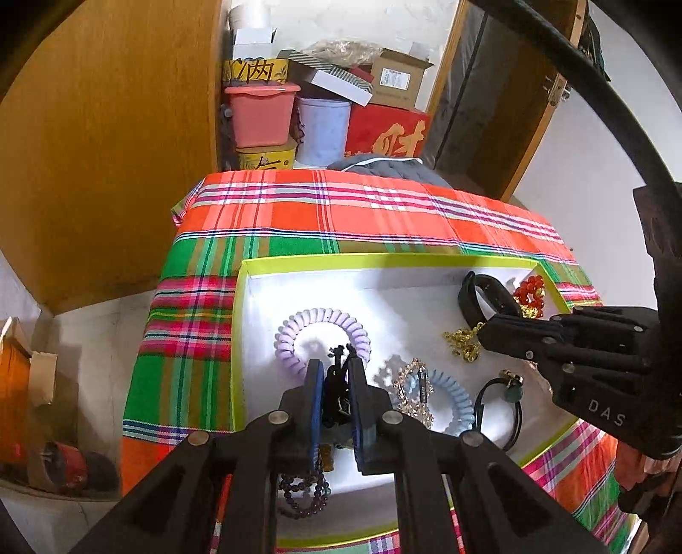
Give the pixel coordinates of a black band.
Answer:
(482, 298)

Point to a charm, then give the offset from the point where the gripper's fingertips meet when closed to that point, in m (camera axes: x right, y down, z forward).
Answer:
[503,401], offset (0.118, 0.039, 0.019)

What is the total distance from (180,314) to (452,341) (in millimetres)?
189

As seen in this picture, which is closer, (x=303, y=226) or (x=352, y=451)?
(x=352, y=451)

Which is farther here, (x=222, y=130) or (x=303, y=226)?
(x=222, y=130)

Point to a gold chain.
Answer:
(463, 341)

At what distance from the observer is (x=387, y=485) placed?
0.365 feet

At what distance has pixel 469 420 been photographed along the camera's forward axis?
5.24 inches

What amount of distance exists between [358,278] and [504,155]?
1.925 metres

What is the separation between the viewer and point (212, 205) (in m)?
0.227

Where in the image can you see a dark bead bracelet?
(303, 490)

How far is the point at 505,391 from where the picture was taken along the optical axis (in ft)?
0.495

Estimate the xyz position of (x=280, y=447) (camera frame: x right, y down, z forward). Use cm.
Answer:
(-1.8, 4.6, 6.9)

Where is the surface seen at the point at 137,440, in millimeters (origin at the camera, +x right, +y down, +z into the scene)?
(-114, 81, 98)

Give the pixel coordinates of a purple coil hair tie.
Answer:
[324,328]

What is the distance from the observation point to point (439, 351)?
0.549 ft

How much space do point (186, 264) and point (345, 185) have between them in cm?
19.2

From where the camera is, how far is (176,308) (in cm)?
15.6

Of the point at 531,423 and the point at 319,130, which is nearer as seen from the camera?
the point at 531,423

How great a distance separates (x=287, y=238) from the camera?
212mm

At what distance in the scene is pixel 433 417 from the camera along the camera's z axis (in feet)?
0.441

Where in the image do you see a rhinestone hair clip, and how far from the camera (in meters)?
(411, 384), 0.135 meters

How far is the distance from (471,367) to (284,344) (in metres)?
0.127
